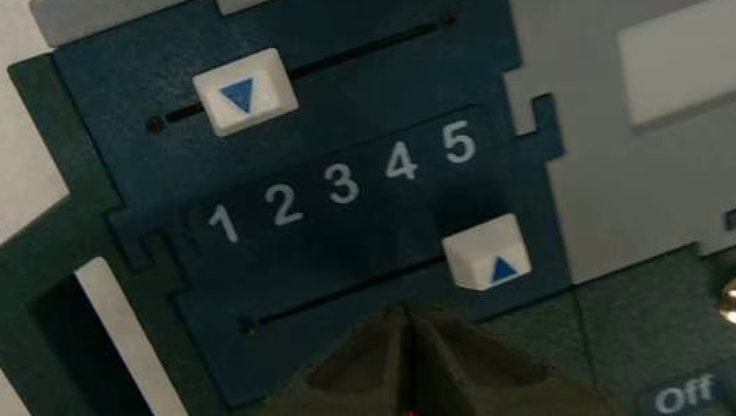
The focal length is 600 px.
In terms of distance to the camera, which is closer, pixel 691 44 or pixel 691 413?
pixel 691 44

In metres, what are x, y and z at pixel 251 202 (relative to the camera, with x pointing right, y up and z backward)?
(-0.028, 0.001, -0.143)

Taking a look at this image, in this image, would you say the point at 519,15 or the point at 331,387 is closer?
the point at 331,387

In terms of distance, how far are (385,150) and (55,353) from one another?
0.098 meters

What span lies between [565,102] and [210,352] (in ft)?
0.360

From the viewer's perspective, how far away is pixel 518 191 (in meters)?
0.152

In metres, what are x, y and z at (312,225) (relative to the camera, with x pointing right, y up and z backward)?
(-0.014, -0.004, -0.147)

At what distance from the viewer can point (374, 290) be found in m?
0.154

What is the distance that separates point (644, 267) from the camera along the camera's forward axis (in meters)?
0.163

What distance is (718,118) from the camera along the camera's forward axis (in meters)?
0.153

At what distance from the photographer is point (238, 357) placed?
0.155 meters

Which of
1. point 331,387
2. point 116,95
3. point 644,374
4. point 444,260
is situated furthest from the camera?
point 644,374

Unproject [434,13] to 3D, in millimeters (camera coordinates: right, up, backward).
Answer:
(15, 44, -135)

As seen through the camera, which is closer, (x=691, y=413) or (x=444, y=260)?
(x=444, y=260)

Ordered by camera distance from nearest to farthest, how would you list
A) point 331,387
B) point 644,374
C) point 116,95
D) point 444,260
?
point 331,387, point 116,95, point 444,260, point 644,374

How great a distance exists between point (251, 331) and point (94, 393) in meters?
0.048

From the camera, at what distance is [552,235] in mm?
157

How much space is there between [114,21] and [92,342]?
0.091 metres

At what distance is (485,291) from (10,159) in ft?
0.581

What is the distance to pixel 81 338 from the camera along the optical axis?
0.532 ft

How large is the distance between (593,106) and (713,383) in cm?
9.8

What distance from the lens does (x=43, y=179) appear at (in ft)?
0.722

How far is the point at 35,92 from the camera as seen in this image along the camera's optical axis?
13.0cm
